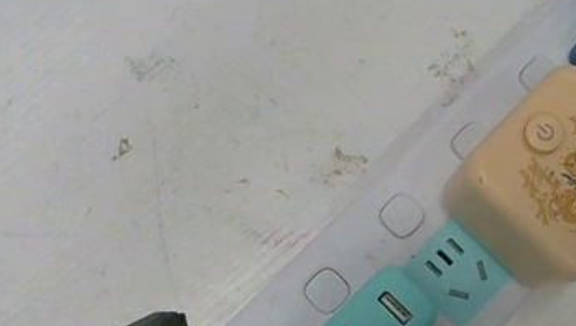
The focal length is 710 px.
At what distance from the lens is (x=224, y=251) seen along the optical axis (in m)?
0.315

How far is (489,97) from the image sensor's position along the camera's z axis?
0.954 ft

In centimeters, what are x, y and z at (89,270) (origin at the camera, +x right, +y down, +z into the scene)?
(-8.2, 4.6, 31.8)

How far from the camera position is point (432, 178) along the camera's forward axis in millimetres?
284

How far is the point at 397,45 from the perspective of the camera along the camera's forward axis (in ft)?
1.091

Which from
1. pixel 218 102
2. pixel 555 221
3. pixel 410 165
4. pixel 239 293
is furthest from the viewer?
pixel 218 102

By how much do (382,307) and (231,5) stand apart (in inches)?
6.78

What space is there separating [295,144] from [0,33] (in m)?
0.138

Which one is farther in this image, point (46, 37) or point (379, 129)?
point (46, 37)

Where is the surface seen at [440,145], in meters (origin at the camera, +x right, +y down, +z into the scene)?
(0.062, -0.007, 0.288)

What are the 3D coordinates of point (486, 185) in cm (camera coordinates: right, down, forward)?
(6.4, 0.7, 22.3)

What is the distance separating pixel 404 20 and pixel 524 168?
0.133 metres

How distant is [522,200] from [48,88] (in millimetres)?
218

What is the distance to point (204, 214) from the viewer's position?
12.58 inches

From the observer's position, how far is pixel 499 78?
293 millimetres

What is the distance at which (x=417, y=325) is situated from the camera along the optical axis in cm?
22.7

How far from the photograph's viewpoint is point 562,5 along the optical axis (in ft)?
0.985

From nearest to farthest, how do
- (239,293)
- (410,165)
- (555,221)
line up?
1. (555,221)
2. (410,165)
3. (239,293)

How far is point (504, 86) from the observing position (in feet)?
0.956

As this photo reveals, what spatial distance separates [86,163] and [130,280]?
0.055m

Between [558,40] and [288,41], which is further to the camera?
[288,41]

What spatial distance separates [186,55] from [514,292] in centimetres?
17.9
